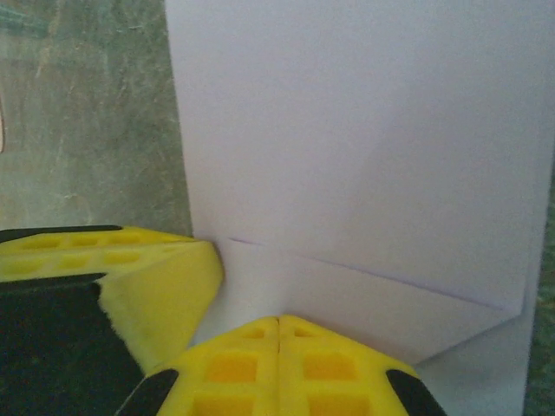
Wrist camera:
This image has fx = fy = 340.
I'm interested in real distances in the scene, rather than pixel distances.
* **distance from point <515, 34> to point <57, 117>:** 22.6cm
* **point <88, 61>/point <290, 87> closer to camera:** Point <290, 87>
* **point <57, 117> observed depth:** 20.0cm
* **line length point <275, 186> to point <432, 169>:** 4.0cm
